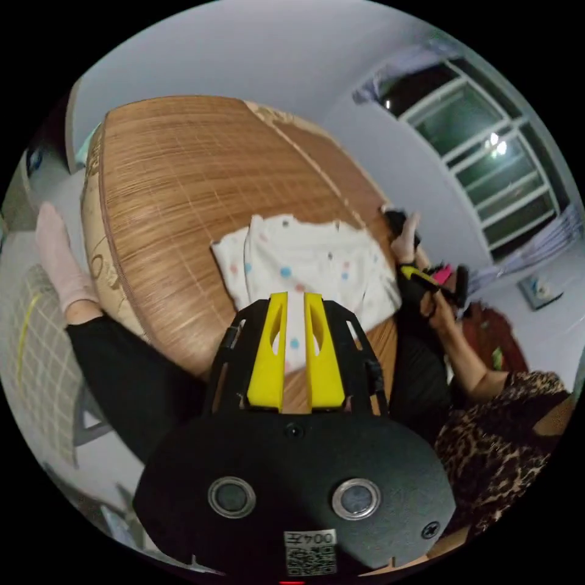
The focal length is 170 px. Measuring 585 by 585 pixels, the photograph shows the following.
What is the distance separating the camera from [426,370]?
545mm

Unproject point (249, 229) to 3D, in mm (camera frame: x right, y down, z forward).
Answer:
(-98, -150, 350)

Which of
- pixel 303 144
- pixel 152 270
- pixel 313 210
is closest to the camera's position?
pixel 152 270

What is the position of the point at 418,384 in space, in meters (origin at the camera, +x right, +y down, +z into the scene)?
(0.498, 0.343, 0.534)

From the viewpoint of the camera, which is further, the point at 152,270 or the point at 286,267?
the point at 286,267

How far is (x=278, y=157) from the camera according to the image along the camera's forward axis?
1.899 ft

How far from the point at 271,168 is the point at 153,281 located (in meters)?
0.552

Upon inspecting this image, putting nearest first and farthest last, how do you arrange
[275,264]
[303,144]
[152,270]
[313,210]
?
[152,270]
[275,264]
[313,210]
[303,144]

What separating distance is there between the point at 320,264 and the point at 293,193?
0.949 ft

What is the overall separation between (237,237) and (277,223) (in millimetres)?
133

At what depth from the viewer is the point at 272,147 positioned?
591mm

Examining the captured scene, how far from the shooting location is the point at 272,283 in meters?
0.338

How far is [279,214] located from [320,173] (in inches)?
21.45

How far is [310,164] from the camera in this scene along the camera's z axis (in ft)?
2.430

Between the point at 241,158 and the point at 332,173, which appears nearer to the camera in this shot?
the point at 241,158

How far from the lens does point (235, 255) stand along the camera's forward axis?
1.009 ft

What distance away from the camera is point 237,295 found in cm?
28.3

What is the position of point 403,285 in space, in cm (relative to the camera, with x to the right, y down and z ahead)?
(57.9, -7.0, 80.5)

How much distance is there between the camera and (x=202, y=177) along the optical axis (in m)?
0.328

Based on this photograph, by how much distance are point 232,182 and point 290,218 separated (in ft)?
0.630

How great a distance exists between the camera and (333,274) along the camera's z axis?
47.3 cm

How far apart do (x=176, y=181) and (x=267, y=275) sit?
31.2 cm

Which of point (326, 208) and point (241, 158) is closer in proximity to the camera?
point (241, 158)
